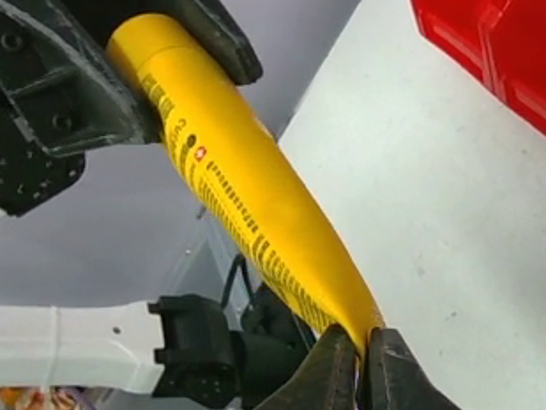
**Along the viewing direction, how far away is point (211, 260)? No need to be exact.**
About 34in

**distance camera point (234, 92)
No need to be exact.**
About 8in

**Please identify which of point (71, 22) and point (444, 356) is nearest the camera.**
Point (71, 22)

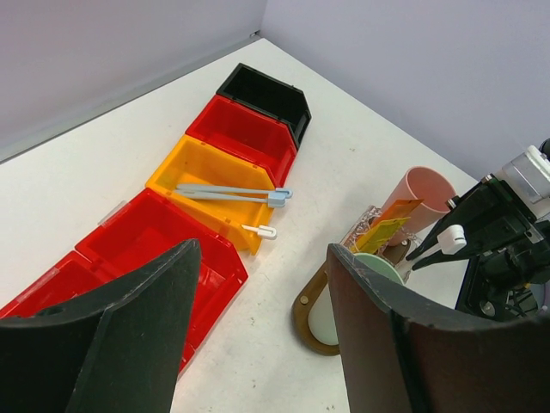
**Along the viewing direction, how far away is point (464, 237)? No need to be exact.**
About 13in

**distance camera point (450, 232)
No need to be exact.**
About 14in

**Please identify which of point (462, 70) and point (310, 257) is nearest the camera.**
Point (310, 257)

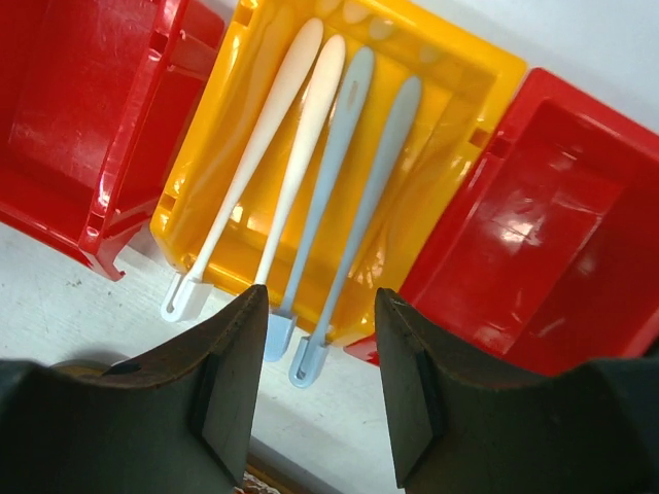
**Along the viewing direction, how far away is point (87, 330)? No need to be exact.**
About 12in

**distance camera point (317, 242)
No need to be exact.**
About 10in

